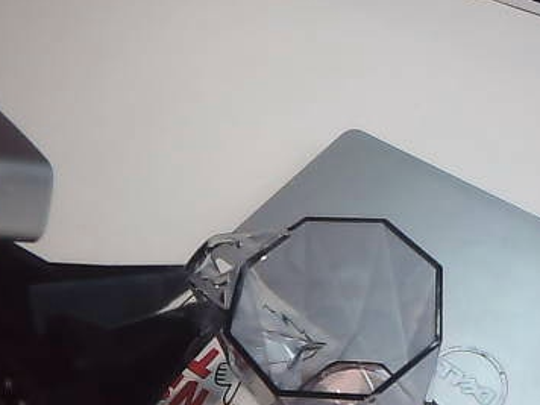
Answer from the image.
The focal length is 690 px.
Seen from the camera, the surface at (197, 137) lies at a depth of 502 millimeters.
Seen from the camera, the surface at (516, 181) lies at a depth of 429 millimeters.
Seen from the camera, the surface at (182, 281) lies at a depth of 299 millimeters.
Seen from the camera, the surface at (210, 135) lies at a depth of 501 millimeters.
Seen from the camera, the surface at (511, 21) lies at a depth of 540 millimeters.
